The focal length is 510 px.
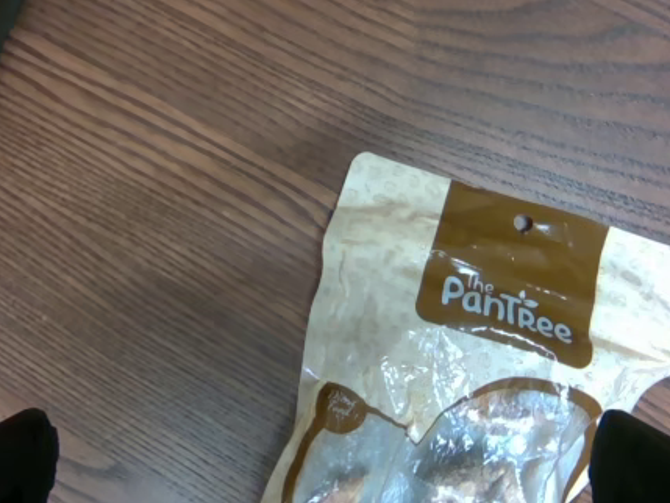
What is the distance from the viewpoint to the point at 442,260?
0.685ft

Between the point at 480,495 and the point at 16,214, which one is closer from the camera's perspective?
the point at 480,495

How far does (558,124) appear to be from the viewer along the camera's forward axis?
0.732 ft

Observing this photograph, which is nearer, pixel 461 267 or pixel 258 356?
pixel 461 267

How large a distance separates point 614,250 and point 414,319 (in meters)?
0.092

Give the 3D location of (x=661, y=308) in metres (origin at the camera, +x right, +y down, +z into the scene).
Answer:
(0.135, 0.024, 0.213)

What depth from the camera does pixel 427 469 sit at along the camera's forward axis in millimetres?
205

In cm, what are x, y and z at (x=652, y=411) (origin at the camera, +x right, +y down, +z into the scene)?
(13.7, 6.9, 22.2)

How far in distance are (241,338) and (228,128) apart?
9.6 cm

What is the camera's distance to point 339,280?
216 mm

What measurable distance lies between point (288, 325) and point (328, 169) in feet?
0.240

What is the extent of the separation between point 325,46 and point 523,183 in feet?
0.350

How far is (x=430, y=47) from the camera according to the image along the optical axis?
226 millimetres

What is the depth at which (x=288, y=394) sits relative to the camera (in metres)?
0.231

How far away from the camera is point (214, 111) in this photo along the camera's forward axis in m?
0.232

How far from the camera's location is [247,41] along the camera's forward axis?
9.10 inches

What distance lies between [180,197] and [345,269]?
0.085 metres

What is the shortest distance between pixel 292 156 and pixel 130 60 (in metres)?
0.090

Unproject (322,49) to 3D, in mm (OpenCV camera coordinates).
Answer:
(-6, -91, 229)

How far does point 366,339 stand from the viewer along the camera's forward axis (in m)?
0.210
